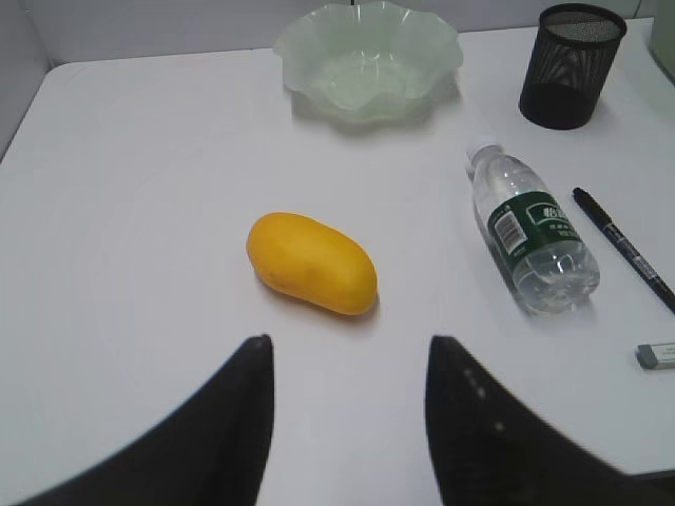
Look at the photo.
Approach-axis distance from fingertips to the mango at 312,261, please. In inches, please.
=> 10.2 inches along the approach axis.
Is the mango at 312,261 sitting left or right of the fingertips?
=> The mango at 312,261? left.
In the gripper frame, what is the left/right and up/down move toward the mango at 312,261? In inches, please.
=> Move 0.9 inches to the left and 3.3 inches down.
